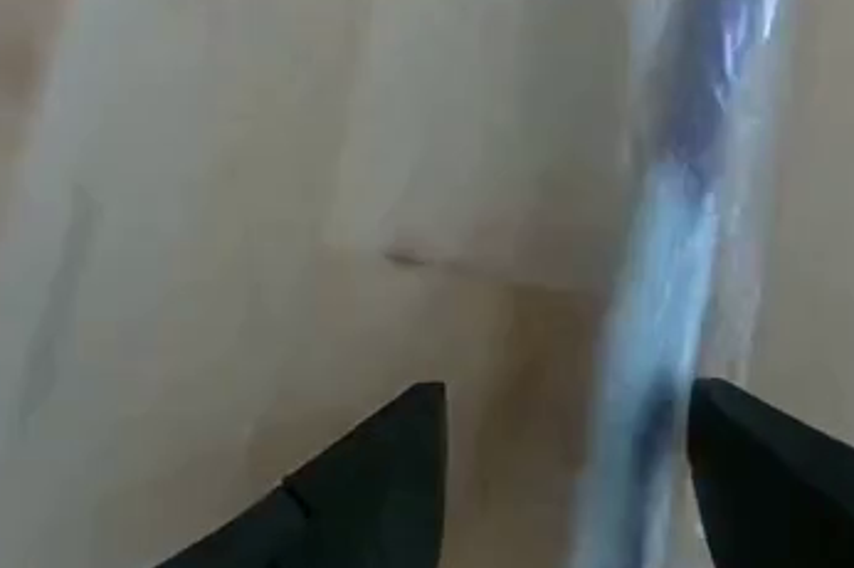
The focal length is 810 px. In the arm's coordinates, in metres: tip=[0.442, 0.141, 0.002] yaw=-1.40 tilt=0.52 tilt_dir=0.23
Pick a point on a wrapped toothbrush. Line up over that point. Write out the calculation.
Wrapped toothbrush: pixel (675, 317)
Where the gripper would land: (583, 421)
Gap right in the picture ≈ 0.013 m
Gap up in the picture ≈ 0.014 m
Picture right, in the arm's axes = (cos(yaw), sin(yaw)) = (cos(-1.40), sin(-1.40)) = (0.170, -0.985)
Picture up, in the arm's axes = (-sin(yaw), cos(yaw)) = (0.985, 0.170)
Move = gap right × picture right + gap up × picture up = 0.013 × (0.170, -0.985) + 0.014 × (0.985, 0.170) = (0.016, -0.010) m
Goal = tip + move = (0.442, 0.141) + (0.016, -0.010) = (0.458, 0.131) m
Length of the move = √(0.016² + (-0.010)²) = 0.019 m
Lined up before moving (within 0.02 m)? 0.019 < 0.02, so yes
